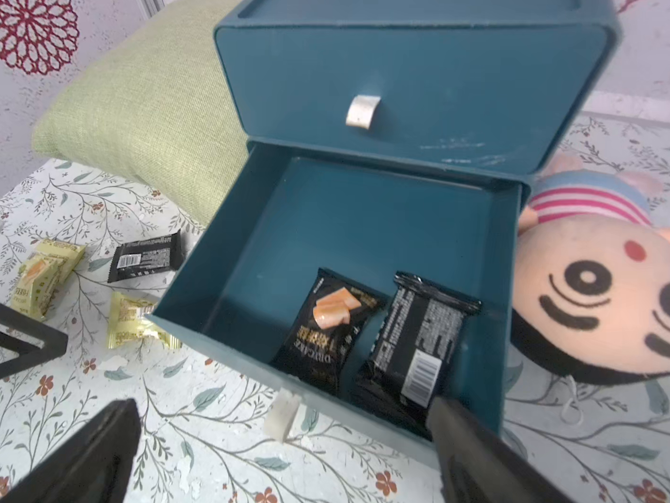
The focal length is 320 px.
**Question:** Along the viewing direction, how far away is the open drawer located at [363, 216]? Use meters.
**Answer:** About 0.273 meters.

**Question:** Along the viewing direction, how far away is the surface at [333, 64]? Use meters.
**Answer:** About 0.172 meters.

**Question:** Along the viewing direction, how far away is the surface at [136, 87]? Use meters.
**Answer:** About 0.336 meters.

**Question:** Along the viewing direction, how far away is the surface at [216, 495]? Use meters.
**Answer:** About 0.240 meters.

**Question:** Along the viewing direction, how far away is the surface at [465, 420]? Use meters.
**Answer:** About 0.092 meters.

